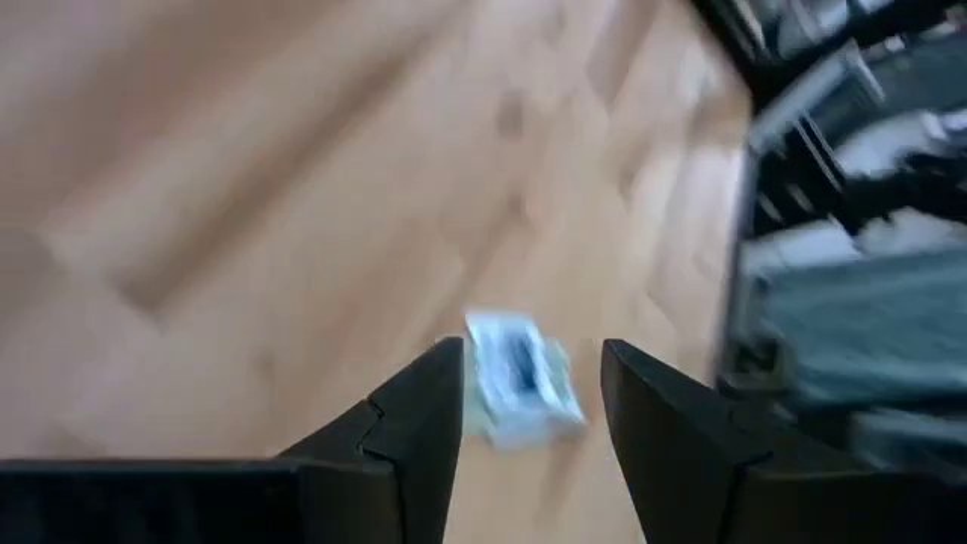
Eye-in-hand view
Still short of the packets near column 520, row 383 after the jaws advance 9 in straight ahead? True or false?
False.
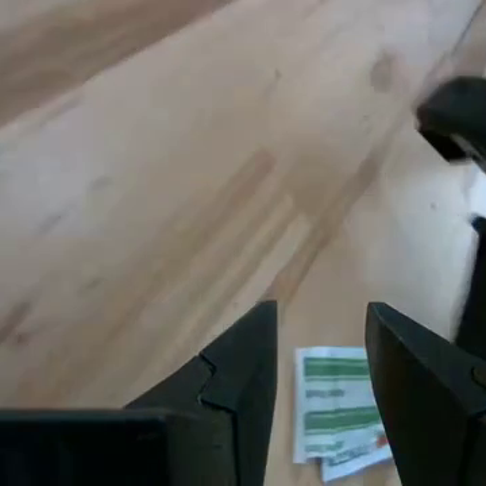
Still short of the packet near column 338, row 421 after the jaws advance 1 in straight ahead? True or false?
True.
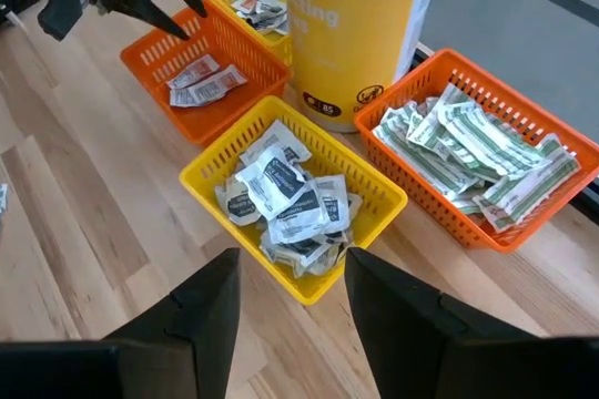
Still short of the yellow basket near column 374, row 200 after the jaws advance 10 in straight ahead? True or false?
False.
